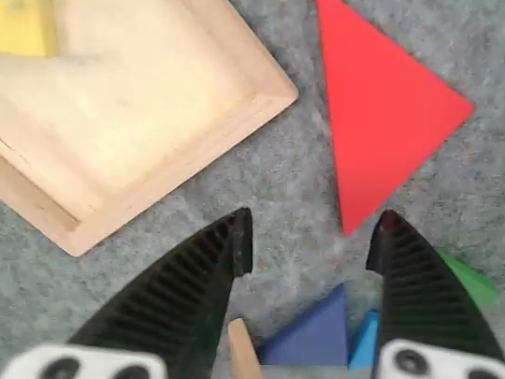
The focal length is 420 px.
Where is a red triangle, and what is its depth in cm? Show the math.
Pixel: (380, 117)
Edge pixels: (328, 109), (459, 94)
Span in pixels = √((459 - 328)² + (109 - 94)²) = 132 px
True span ≈ 4.5 cm
Depth = focal length · true span / span in pixels = 420 · 4.5 / 132 = 14.3 cm
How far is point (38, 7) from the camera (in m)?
0.132
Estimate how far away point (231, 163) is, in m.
0.167
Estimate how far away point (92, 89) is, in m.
0.151
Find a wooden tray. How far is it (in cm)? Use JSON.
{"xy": [226, 34], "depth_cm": 13.6}
